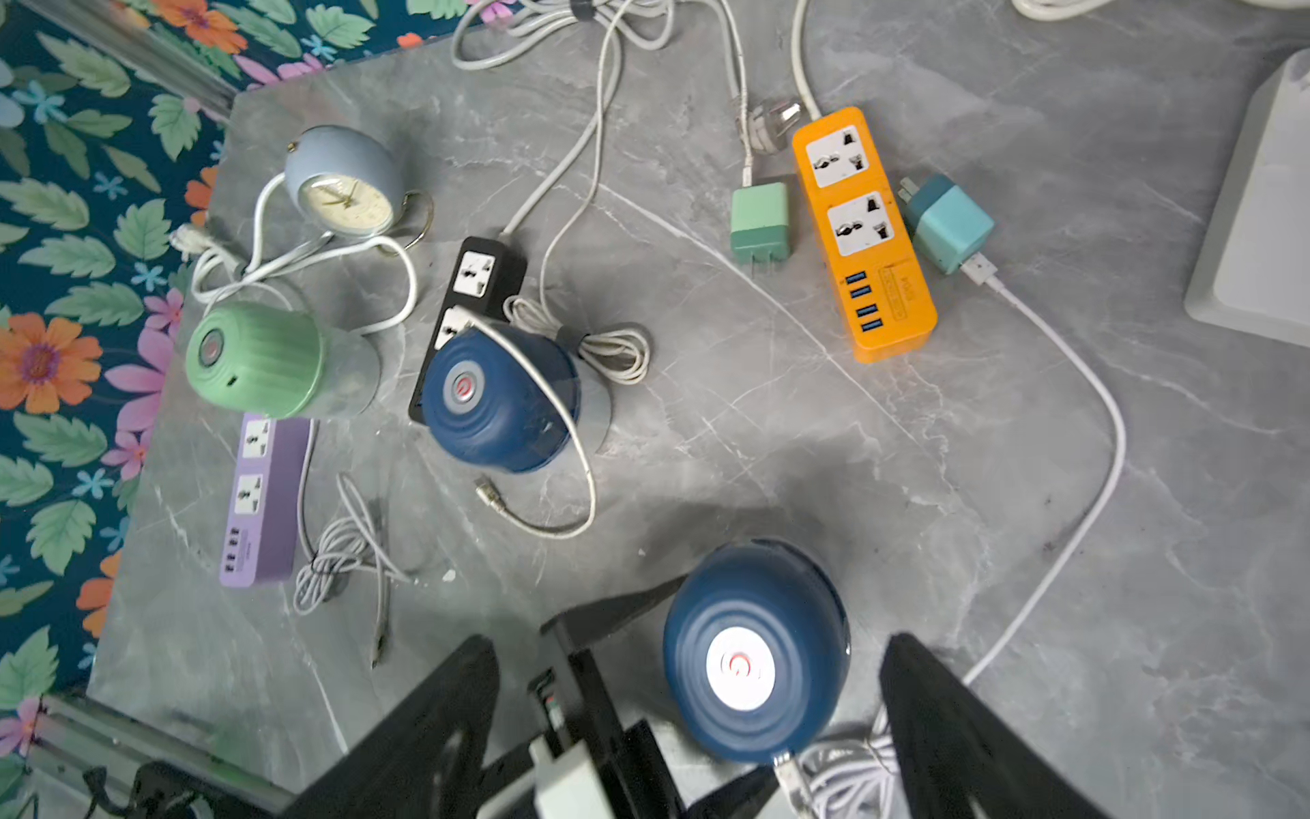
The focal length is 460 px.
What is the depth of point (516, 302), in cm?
38.7
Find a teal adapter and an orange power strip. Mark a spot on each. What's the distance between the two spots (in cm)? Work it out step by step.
Teal adapter: pixel (948, 223), depth ≈ 27.6 cm
Orange power strip: pixel (884, 299), depth ≈ 28.6 cm
Gap in the image plane ≈ 5.3 cm
Depth gap = 28.6 − 27.6 = 1.0 cm
Total distance = √(gap in the image plane² + depth gap²) = √(5.3² + 1.0²) = 5.4 cm
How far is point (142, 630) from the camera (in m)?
0.506
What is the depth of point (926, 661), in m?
0.084
